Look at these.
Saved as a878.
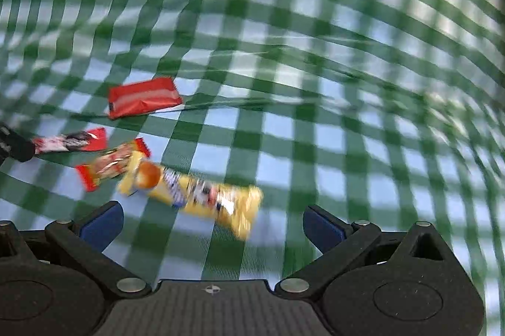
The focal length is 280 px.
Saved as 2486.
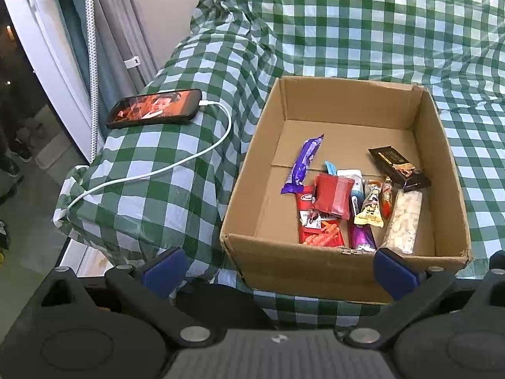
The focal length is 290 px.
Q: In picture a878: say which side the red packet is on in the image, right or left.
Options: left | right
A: left
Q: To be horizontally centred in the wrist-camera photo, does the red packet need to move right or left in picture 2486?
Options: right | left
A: left
